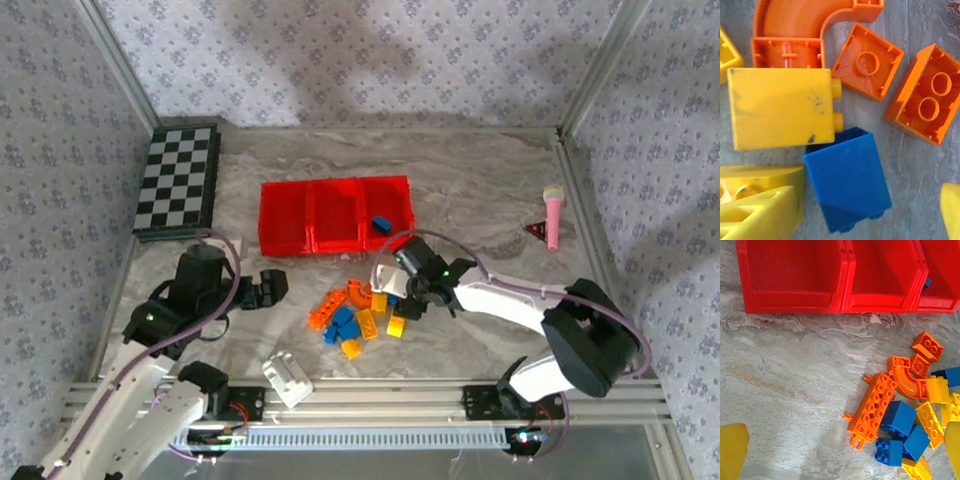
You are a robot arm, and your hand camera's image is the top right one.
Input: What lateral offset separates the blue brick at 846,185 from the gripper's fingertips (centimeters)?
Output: left 1 cm
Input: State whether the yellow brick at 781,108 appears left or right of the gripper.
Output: left
